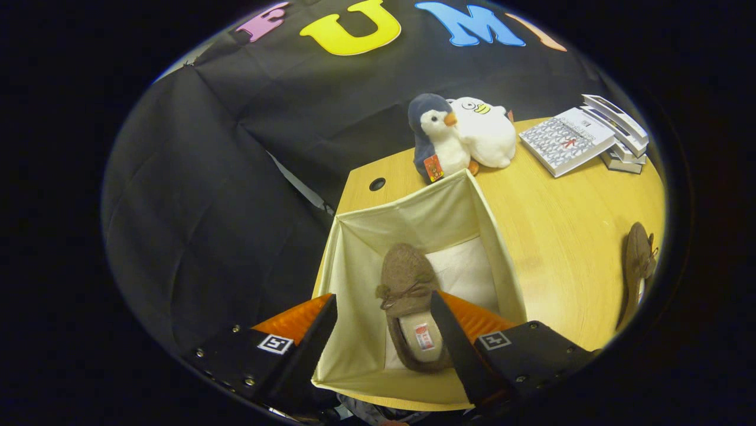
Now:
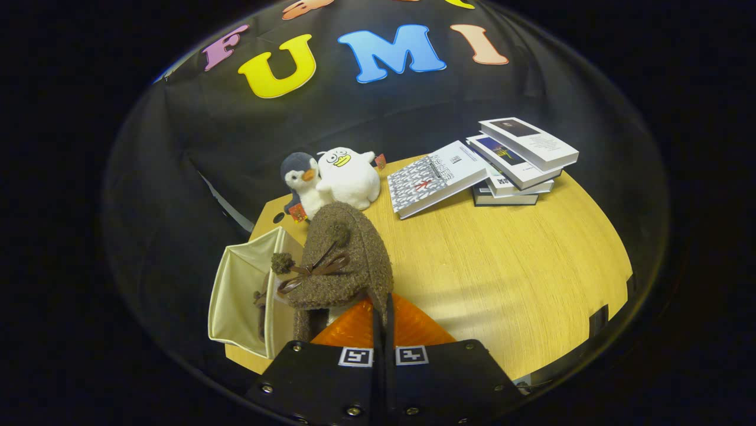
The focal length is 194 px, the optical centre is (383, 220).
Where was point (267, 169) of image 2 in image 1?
[352, 132]
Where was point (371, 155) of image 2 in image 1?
[502, 109]
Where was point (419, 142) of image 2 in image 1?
[525, 109]
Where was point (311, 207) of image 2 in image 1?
[450, 161]
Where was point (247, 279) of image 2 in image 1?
[366, 265]
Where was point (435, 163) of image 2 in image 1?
[568, 124]
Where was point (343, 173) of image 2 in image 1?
[489, 121]
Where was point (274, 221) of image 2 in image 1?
[371, 189]
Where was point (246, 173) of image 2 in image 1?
[323, 139]
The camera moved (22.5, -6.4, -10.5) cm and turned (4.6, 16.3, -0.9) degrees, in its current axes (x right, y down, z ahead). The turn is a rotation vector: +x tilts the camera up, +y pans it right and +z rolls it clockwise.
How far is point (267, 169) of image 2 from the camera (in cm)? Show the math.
Same point in image 1: (352, 132)
Lens distortion: too large to triangulate
Depth by eye ≈ 74.1 cm
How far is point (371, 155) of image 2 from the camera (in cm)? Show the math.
Same point in image 1: (502, 109)
Lens distortion: too large to triangulate
Depth by eye ≈ 53.4 cm
